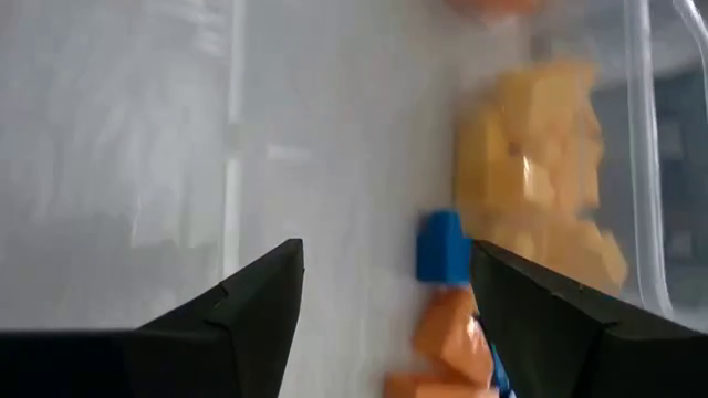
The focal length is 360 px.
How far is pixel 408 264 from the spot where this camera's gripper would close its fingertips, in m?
0.18

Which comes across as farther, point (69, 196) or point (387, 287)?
point (387, 287)

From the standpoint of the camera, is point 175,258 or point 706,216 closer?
point 175,258

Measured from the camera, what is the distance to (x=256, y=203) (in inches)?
8.60

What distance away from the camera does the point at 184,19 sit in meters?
0.20

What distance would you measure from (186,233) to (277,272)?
0.442ft

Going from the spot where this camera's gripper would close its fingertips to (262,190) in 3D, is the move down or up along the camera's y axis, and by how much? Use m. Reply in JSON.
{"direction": "up", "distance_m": 0.024}

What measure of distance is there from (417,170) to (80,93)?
0.752ft

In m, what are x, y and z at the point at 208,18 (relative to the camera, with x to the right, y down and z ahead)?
(-0.086, -0.108, 0.213)

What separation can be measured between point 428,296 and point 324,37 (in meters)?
0.22

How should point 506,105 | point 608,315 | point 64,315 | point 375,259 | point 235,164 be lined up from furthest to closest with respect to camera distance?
point 506,105 > point 375,259 > point 235,164 > point 64,315 > point 608,315

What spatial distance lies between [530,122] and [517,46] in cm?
17.8

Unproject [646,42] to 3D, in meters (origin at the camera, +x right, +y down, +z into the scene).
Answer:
(0.176, -0.094, 0.213)

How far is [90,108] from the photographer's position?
174 millimetres

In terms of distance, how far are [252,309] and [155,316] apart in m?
0.14

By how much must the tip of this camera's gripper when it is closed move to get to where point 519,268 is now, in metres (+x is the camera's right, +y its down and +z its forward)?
(0.028, -0.002, -0.026)

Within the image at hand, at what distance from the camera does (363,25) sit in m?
0.28

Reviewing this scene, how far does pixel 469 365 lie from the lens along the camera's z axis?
26.8 cm

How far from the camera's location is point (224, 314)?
0.06m

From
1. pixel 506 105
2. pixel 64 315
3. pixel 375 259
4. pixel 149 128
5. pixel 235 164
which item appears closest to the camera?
pixel 64 315

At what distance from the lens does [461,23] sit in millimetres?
362

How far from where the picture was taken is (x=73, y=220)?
0.17 m

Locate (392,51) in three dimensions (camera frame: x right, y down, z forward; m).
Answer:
(0.033, -0.124, 0.300)

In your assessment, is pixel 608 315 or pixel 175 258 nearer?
pixel 608 315

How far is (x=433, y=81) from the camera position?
327 millimetres

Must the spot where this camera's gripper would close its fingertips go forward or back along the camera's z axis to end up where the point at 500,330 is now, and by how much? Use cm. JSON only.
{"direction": "back", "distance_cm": 1.8}

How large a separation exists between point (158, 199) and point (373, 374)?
0.18 m
